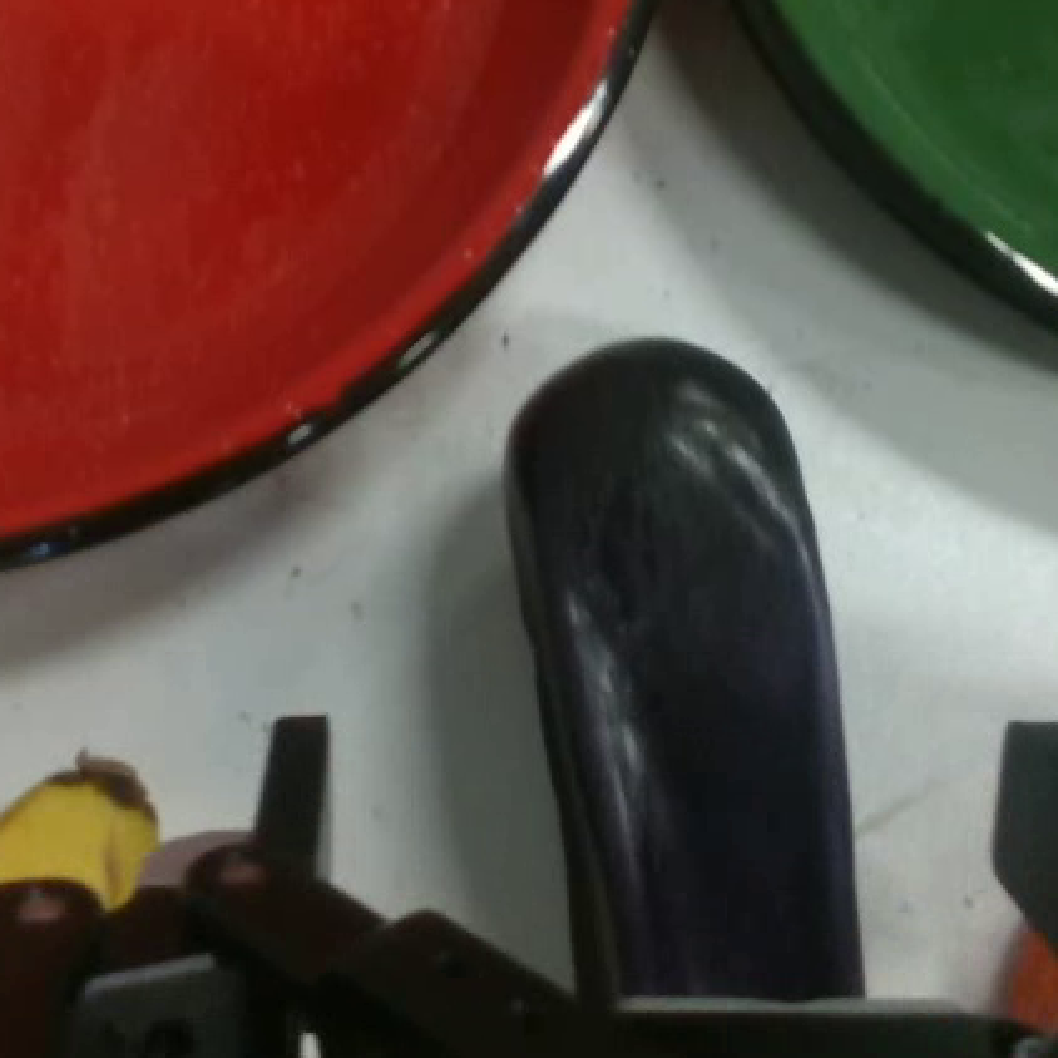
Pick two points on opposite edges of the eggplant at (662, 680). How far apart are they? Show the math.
Real span ≈ 3.7 cm
Edges: (541, 699), (836, 654)
Span in the image = √((836 - 541)² + (699 - 654)²) = 298 px
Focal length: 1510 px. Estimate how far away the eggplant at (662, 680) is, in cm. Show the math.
Depth = focal length · real span / span in the image = 1510 · 3.7 / 298 = 18.7 cm
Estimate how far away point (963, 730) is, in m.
0.225
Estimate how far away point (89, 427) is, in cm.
23.6
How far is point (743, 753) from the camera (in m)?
0.185
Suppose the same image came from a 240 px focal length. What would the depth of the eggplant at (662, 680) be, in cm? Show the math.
Depth = focal length · real span / span in the image = 240 · 3.7 / 298 = 3.0 cm
